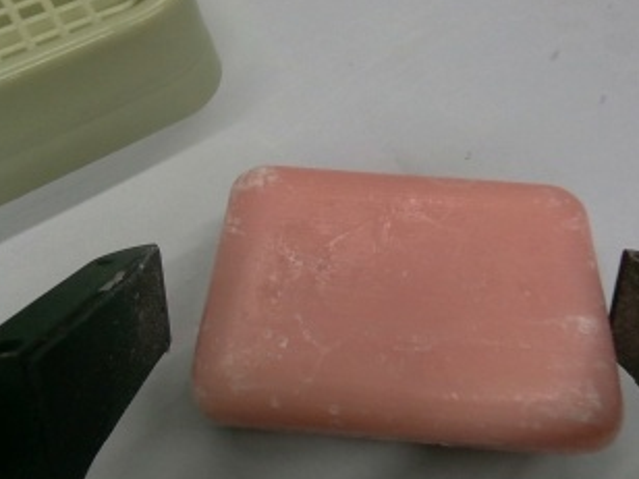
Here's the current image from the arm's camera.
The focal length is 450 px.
Which way the pink soap bar moves to reach the pale green soap dish at [50, 71], left or right in the image: left.
The vertical direction in the picture that takes the pink soap bar to the pale green soap dish at [50, 71] is up.
